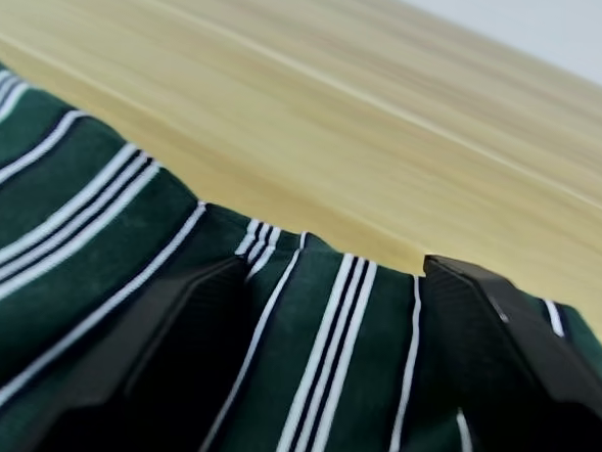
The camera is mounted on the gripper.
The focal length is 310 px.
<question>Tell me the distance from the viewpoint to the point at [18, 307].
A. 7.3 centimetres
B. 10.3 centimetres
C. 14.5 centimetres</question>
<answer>A</answer>
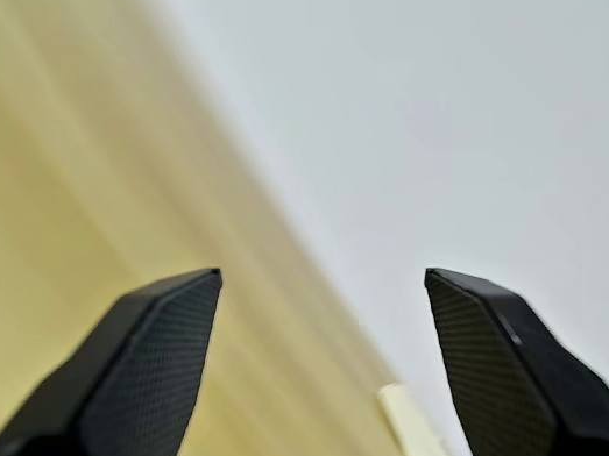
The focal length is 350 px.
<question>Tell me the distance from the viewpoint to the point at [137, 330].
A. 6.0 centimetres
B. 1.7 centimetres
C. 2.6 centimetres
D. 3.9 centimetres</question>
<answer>A</answer>
